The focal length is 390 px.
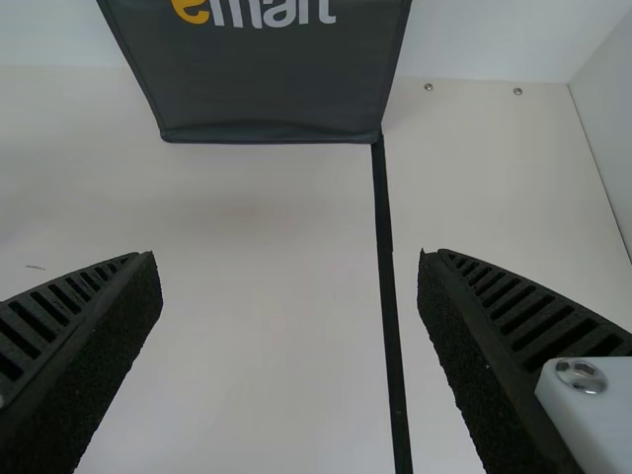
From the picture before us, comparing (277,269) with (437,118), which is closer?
(277,269)

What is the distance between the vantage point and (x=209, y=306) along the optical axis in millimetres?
432

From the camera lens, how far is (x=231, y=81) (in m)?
0.428

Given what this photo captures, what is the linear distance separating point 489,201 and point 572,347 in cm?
47.5

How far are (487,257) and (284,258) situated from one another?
0.811 ft

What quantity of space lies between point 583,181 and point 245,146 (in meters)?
0.468

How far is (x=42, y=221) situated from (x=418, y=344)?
0.467 metres

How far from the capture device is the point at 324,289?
44.7 cm

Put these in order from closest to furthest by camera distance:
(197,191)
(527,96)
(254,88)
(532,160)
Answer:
(254,88) < (197,191) < (532,160) < (527,96)

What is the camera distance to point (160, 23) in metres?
0.357

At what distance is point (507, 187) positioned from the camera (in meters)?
0.520

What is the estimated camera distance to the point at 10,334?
7.6 centimetres

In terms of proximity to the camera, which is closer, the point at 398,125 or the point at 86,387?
the point at 86,387

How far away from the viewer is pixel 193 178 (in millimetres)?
502

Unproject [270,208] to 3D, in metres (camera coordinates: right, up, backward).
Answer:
(-0.059, 0.035, -0.488)

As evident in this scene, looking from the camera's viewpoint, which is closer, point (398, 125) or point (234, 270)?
point (234, 270)

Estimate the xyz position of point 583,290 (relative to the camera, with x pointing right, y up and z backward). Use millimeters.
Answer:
(322, -65, -463)

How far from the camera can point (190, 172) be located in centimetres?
50.5

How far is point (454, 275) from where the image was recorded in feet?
0.323

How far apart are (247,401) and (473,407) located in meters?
0.356

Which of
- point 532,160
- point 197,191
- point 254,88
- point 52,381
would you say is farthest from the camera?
point 532,160

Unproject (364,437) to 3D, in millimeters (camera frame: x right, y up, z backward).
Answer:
(48, -201, -384)

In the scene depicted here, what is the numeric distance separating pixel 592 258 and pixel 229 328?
1.482 ft
